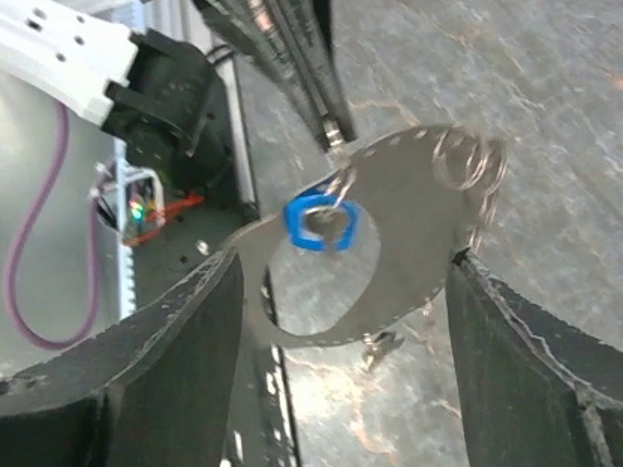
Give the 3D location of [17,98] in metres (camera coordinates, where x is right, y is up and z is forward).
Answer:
(-0.313, 0.146, 0.700)

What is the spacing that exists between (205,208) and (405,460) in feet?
0.870

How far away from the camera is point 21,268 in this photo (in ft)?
1.976

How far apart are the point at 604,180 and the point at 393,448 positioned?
26.3 centimetres

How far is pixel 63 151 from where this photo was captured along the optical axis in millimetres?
652

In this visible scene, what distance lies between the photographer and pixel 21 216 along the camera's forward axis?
0.629 m

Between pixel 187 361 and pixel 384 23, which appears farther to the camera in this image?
pixel 384 23

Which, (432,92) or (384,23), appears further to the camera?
(384,23)

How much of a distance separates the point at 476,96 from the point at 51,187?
16.17 inches

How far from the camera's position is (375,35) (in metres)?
0.620

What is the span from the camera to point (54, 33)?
44.6cm

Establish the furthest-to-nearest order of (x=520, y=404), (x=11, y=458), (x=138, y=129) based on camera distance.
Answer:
(x=138, y=129), (x=520, y=404), (x=11, y=458)

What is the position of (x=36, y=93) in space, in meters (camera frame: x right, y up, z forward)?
(-0.291, 0.150, 0.696)

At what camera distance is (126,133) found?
0.486 metres

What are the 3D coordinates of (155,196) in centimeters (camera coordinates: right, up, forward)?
(-14.0, 3.4, 59.3)

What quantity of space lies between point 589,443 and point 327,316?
455 mm

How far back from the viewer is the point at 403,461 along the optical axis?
1.492ft

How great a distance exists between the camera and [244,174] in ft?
1.934

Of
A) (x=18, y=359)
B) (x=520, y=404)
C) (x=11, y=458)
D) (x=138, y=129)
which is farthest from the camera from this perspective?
(x=18, y=359)

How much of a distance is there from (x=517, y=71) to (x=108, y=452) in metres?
0.563

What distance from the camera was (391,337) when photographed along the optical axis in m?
0.494

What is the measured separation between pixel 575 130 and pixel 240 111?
1.005 feet

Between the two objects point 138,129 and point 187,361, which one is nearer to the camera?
point 187,361
